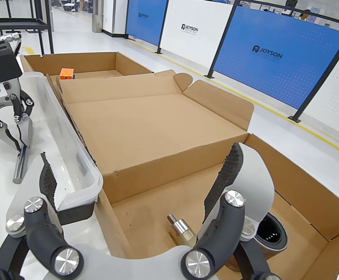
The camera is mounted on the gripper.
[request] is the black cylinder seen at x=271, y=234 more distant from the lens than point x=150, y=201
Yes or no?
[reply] no
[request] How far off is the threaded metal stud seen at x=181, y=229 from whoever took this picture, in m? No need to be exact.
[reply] ~0.23 metres
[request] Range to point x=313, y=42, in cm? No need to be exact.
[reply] ~212 centimetres
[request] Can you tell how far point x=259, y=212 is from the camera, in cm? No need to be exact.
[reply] ~9 centimetres
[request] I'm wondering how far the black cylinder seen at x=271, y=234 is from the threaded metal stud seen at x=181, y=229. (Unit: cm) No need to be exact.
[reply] ~10 centimetres
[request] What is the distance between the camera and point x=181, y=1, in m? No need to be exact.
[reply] ~3.06 metres
